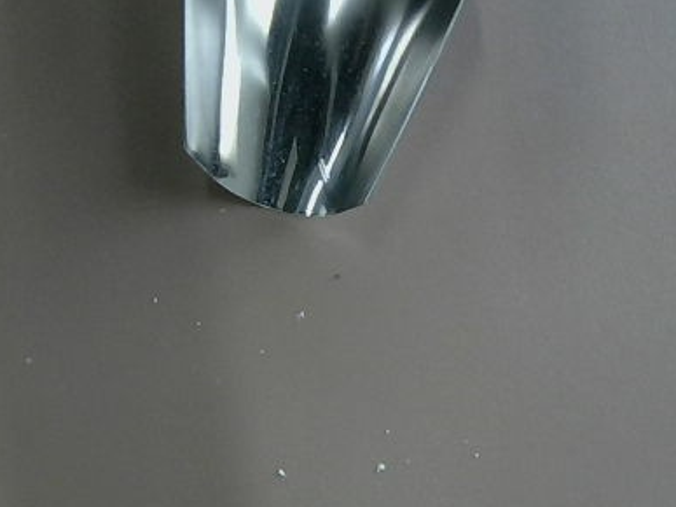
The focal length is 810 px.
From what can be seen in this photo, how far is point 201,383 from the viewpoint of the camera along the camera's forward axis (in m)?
0.317

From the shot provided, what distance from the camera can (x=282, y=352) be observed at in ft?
1.034

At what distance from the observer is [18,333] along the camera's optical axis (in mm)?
320

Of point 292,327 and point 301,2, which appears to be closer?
point 301,2

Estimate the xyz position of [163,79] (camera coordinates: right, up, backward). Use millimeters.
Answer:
(-65, 65, -314)

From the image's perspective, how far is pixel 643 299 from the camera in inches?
12.10

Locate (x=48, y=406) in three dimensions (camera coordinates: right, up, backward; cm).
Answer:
(-11.2, -5.9, -32.0)

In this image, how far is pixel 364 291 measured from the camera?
0.313m

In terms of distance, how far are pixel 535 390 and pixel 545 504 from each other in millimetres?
46

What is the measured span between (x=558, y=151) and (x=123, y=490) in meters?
0.214

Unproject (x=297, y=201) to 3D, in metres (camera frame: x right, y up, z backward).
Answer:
(-0.014, 0.019, -0.298)

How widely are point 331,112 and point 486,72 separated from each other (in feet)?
0.210

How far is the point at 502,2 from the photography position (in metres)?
0.306

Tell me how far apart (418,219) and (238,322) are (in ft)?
0.263

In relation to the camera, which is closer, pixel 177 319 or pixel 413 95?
pixel 413 95

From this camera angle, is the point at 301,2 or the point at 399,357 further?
the point at 399,357

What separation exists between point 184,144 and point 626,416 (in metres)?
0.197

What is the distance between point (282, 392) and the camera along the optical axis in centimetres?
31.6

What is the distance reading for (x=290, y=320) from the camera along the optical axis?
31.5cm

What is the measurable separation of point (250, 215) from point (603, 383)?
152mm

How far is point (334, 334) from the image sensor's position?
314mm
